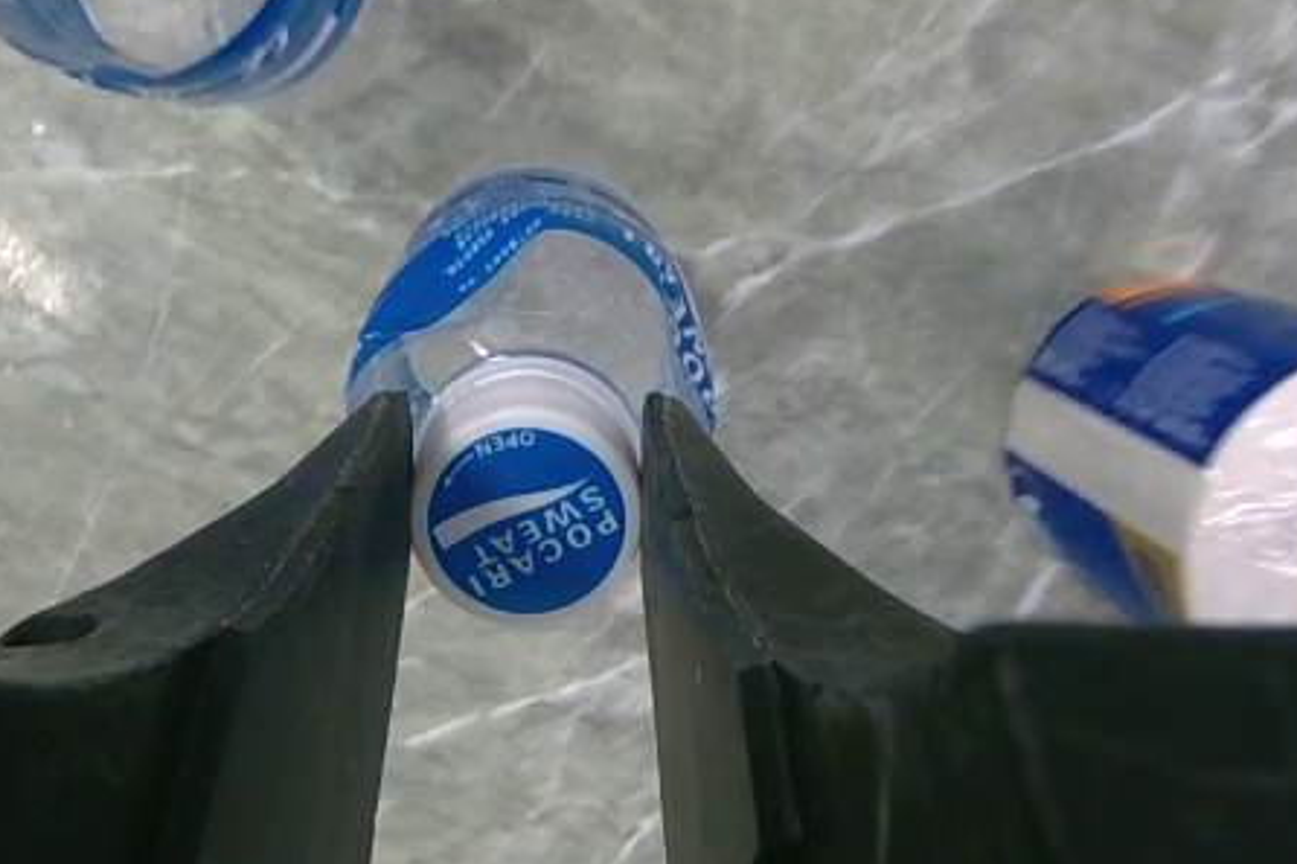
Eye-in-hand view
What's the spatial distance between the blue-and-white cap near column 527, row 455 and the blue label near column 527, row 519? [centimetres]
0.9cm.
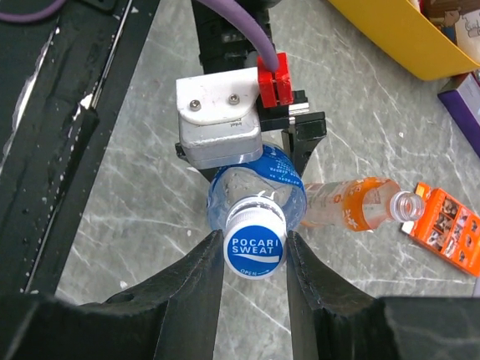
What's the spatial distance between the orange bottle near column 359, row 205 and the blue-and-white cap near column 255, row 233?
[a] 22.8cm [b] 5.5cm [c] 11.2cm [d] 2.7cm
a
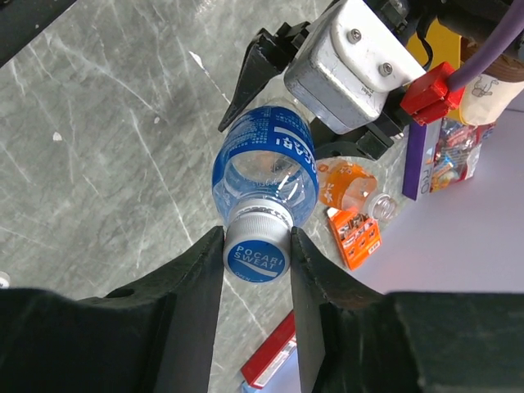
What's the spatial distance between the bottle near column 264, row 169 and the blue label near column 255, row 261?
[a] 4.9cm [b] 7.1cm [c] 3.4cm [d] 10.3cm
a
